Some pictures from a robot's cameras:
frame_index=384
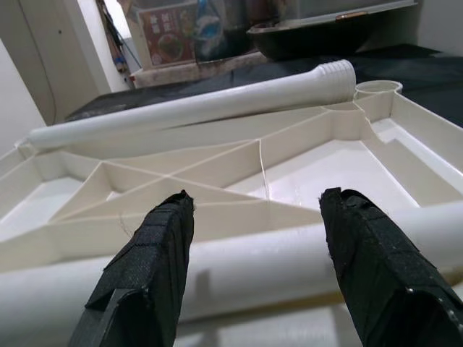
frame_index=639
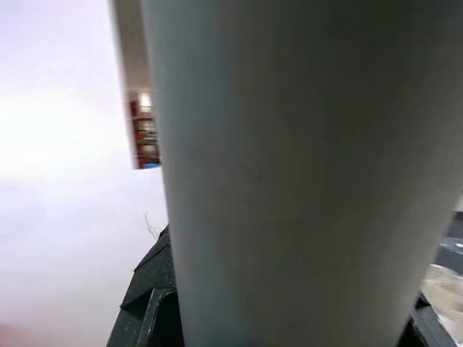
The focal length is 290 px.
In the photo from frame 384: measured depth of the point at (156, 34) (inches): 41
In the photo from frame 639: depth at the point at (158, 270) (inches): 3
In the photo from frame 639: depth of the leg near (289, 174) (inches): 2
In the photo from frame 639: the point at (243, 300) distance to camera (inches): 2
